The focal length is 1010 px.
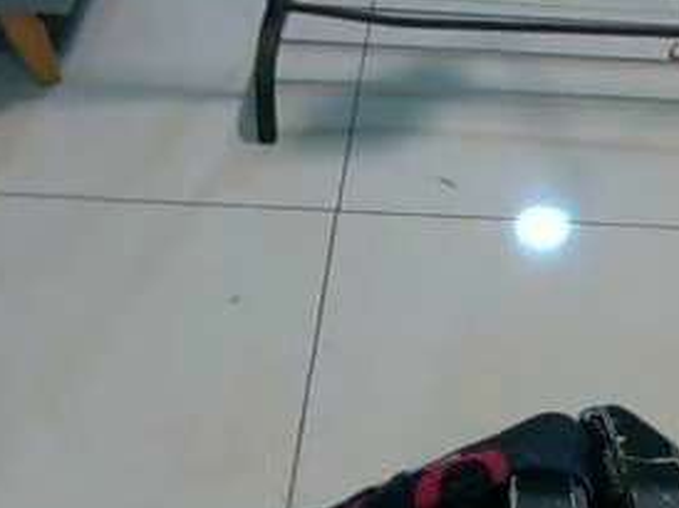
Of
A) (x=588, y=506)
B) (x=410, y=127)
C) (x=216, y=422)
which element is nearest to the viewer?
(x=588, y=506)

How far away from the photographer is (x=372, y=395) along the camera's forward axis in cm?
101.5

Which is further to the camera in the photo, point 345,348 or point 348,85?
point 348,85

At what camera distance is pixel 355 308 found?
43.13 inches

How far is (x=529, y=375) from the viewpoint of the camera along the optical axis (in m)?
1.019

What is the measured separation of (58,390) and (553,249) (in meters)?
0.549

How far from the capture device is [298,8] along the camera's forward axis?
135.4 cm

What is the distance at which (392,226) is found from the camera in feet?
3.900

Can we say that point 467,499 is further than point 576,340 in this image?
No

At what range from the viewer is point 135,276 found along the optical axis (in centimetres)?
114.9

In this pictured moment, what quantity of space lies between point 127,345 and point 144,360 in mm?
29

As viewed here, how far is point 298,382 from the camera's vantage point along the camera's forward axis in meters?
1.031

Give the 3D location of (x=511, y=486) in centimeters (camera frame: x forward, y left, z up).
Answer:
(9.1, -1.6, -2.2)

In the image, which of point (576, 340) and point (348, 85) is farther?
point (348, 85)

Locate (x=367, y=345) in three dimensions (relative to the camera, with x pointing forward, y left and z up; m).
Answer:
(1.059, -0.032, -0.096)

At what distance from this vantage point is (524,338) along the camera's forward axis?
1.052 m

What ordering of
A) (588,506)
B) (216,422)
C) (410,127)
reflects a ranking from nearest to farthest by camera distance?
(588,506)
(216,422)
(410,127)

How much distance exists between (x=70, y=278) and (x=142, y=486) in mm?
291

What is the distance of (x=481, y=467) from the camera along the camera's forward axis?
96 millimetres

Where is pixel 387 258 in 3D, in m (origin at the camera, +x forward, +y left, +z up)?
(1.150, -0.057, -0.006)

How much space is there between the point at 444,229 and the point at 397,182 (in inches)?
4.00

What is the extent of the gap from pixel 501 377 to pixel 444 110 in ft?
1.533

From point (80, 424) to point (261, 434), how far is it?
6.81 inches
